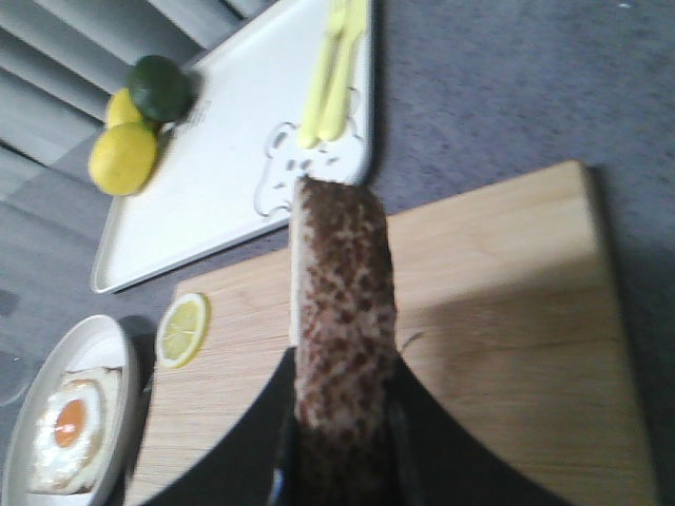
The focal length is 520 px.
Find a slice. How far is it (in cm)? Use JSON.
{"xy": [181, 331], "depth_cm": 39.1}
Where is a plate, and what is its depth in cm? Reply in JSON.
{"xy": [95, 343], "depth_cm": 50.1}
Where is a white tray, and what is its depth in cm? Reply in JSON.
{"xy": [218, 189], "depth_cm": 48.5}
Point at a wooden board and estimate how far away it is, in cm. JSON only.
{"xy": [504, 287], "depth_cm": 23.8}
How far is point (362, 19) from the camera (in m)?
0.431
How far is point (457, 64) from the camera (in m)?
0.346
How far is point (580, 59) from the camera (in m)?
0.283
